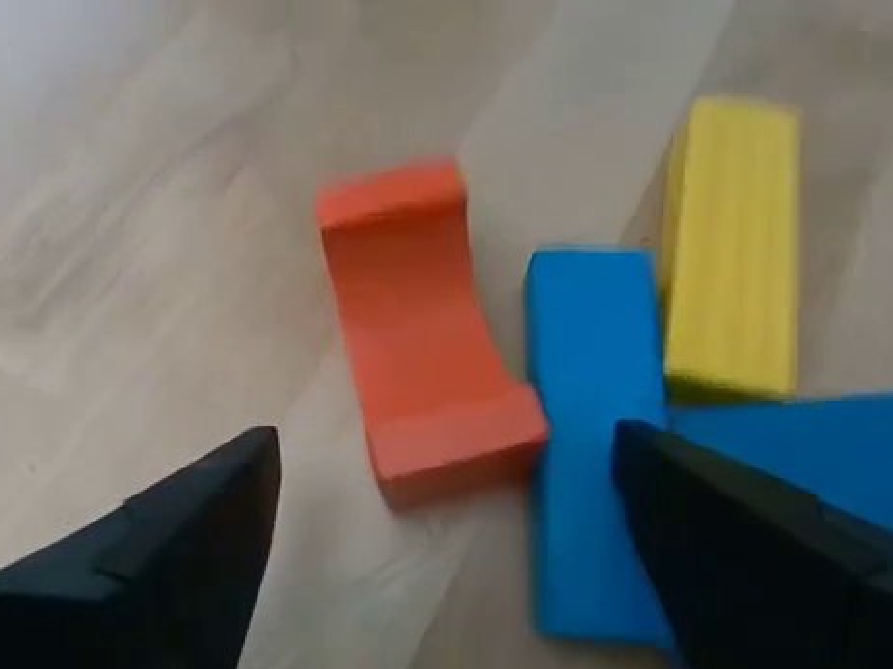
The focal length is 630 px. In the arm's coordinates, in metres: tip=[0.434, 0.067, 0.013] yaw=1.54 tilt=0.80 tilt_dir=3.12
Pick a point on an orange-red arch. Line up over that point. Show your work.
Orange-red arch: pixel (423, 336)
Spot straight below the gripper: (440, 464)
Offset right in the image ≈ -0.002 m
Offset up in the image ≈ 0.027 m
Image right, in the arm's axes = (cos(yaw), sin(yaw)) = (cos(1.54), sin(1.54)) = (0.031, 1.000)
Image up, in the arm's axes = (-sin(yaw), cos(yaw)) = (-1.000, 0.031)
Move = offset right × image right + offset up × image up = -0.002 × (0.031, 1.000) + 0.027 × (-1.000, 0.031) = (-0.027, -0.001) m
Goal = tip + move = (0.434, 0.067) + (-0.027, -0.001) = (0.407, 0.066) m
Distance to move = √((-0.027)² + (-0.001)²) = 0.027 m
Lined up already (within 0.02 m)? 0.027 ≥ 0.02, so no
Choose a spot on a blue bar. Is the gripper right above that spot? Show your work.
Blue bar: pixel (587, 452)
Spot straight below the gripper: (440, 464)
Offset right in the image ≈ 0.028 m
Offset up in the image ≈ 0.003 m
Image right, in the arm's axes = (cos(yaw), sin(yaw)) = (cos(1.54), sin(1.54)) = (0.031, 1.000)
Image up, in the arm's axes = (-sin(yaw), cos(yaw)) = (-1.000, 0.031)
Move = offset right × image right + offset up × image up = 0.028 × (0.031, 1.000) + 0.003 × (-1.000, 0.031) = (-0.002, 0.028) m
Goal = tip + move = (0.434, 0.067) + (-0.002, 0.028) = (0.432, 0.095) m
Distance to move = √((-0.002)² + 0.028²) = 0.028 m
Lined up (within 0.02 m)? 0.028 ≥ 0.02, so no
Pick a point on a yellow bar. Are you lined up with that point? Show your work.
Yellow bar: pixel (733, 241)
Spot straight below the gripper: (440, 464)
Offset right in the image ≈ 0.065 m
Offset up in the image ≈ 0.048 m
Image right, in the arm's axes = (cos(yaw), sin(yaw)) = (cos(1.54), sin(1.54)) = (0.031, 1.000)
Image up, in the arm's axes = (-sin(yaw), cos(yaw)) = (-1.000, 0.031)
Move = offset right × image right + offset up × image up = 0.065 × (0.031, 1.000) + 0.048 × (-1.000, 0.031) = (-0.046, 0.066) m
Goal = tip + move = (0.434, 0.067) + (-0.046, 0.066) = (0.388, 0.133) m
Distance to move = √((-0.046)² + 0.066²) = 0.080 m
Lined up (within 0.02 m)? 0.080 ≥ 0.02, so no
